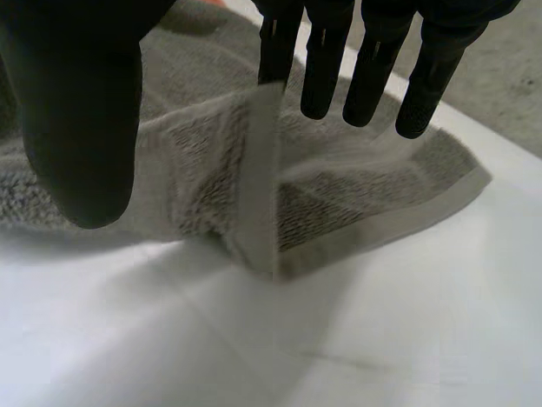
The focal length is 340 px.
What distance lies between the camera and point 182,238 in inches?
7.25

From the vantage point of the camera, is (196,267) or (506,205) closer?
(196,267)

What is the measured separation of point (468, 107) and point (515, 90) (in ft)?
0.203

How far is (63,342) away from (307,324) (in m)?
0.107

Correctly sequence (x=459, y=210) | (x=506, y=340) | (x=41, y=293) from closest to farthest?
(x=41, y=293) → (x=506, y=340) → (x=459, y=210)

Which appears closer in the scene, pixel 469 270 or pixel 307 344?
pixel 307 344

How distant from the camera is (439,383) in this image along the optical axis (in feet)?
0.560

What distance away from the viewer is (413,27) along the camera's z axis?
1.767ft

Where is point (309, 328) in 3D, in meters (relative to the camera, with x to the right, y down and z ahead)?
(0.019, 0.062, 0.170)

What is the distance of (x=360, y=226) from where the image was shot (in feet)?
0.752

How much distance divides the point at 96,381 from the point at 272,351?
73mm

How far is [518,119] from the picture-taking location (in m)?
0.493

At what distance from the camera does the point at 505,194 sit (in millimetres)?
344

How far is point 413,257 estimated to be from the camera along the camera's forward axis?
0.224 metres

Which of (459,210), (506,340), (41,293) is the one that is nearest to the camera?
(41,293)

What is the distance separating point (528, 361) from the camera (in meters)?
0.192

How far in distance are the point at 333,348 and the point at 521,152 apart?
1.571 feet

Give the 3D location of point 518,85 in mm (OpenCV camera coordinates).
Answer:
(351, -167, 481)

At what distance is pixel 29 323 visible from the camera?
139 millimetres

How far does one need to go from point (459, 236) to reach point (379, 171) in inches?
3.07

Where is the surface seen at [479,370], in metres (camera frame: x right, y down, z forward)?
(0.109, 0.087, 0.178)

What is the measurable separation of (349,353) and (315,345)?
0.018m

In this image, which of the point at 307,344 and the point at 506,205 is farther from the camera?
the point at 506,205
